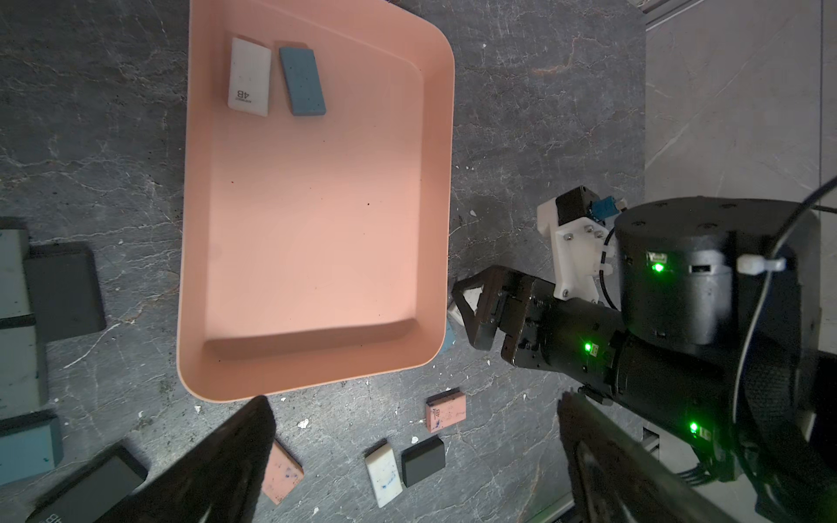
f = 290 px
<question>Does the blue eraser @ 297,59 fit in 6 centimeters of space side to side?</question>
<answer>Yes</answer>
<question>As seen in the photo, which lies farther from the camera: the dark grey eraser @ 423,458 or the white eraser @ 251,57?</question>
<answer>The dark grey eraser</answer>
<question>What's the physical length of the dark grey eraser @ 423,458? No need to be exact.</question>
<answer>Around 5 centimeters</answer>
